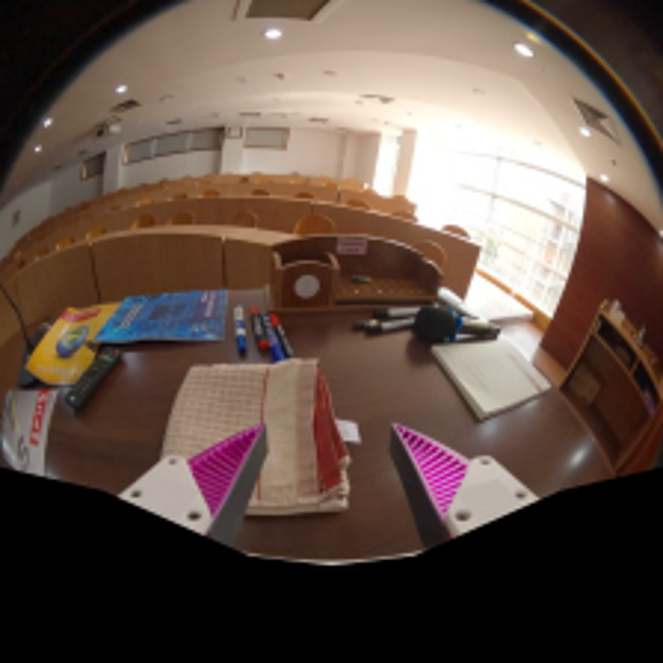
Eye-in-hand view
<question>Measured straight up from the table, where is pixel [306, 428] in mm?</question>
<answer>It's 30 millimeters up.</answer>
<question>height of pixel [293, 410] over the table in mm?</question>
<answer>Its height is 35 millimeters.</answer>
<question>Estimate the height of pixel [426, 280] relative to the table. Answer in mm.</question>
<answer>Its height is 61 millimeters.</answer>
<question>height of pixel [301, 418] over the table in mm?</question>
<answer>Its height is 33 millimeters.</answer>
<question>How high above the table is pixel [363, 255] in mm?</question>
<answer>Its height is 99 millimeters.</answer>
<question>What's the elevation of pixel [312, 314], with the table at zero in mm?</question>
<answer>It's 0 millimeters up.</answer>
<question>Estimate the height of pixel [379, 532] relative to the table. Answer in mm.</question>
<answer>It's 0 millimeters up.</answer>
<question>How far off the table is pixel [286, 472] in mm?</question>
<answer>Its height is 16 millimeters.</answer>
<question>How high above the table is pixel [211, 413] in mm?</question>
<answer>It's 25 millimeters up.</answer>
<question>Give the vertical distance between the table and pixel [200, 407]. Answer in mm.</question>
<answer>It's 27 millimeters up.</answer>
